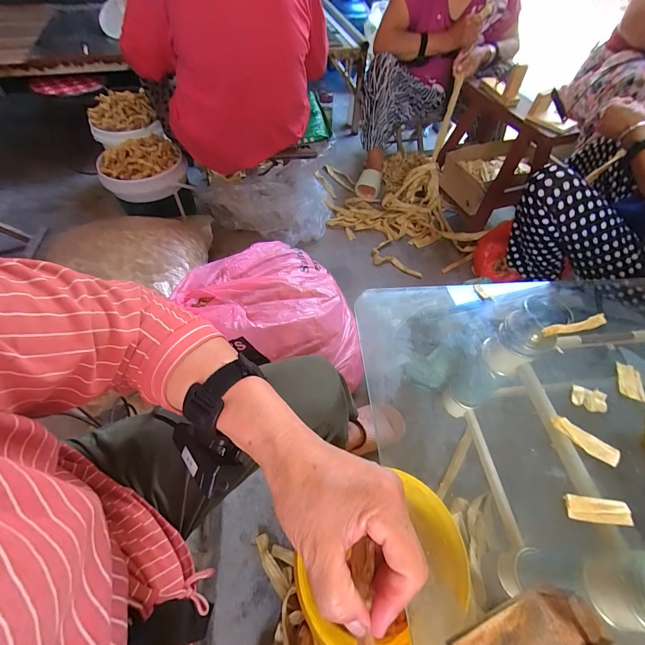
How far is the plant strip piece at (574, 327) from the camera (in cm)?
46.3
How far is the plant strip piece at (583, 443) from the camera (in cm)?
37.4
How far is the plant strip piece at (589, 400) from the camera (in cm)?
40.6
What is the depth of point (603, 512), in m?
0.330
